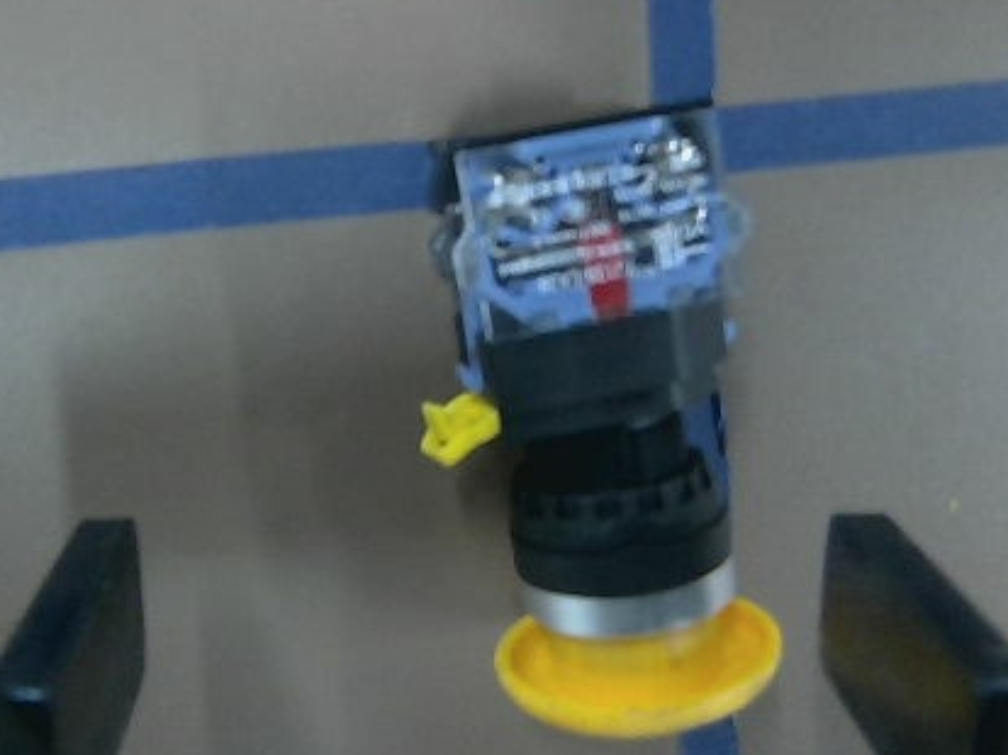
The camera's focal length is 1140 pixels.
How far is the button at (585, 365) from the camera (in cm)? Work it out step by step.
Physical span ≈ 7.8 cm
Opposite edges: (564, 127), (620, 736)
Span in the image = √((620 − 564)² + (736 − 127)²) = 612 px
Distance from the camera = focal length × physical span / span in the image = 1140 × 7.8 / 612 = 14.5 cm
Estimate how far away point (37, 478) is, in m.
0.164
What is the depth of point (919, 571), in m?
0.128
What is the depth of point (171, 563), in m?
0.169
